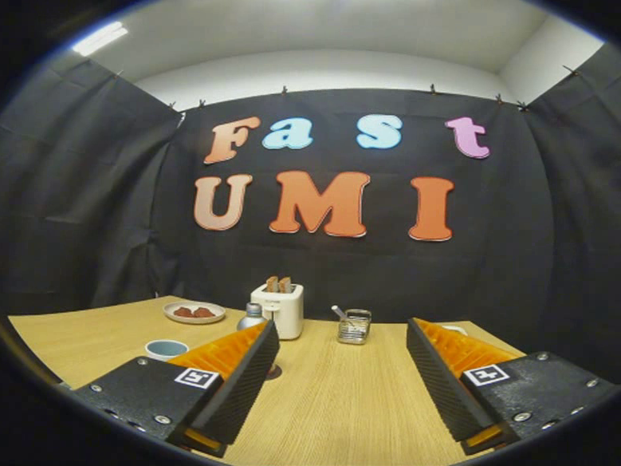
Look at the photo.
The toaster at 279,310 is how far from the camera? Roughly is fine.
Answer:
66 centimeters.
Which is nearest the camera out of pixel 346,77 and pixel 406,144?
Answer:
Pixel 406,144.
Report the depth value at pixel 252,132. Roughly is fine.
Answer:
110 centimeters.
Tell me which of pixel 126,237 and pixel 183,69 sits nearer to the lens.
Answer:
Pixel 126,237.
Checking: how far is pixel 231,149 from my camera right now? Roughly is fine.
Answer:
111 centimeters.
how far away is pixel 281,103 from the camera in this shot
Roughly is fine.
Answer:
109 centimeters.
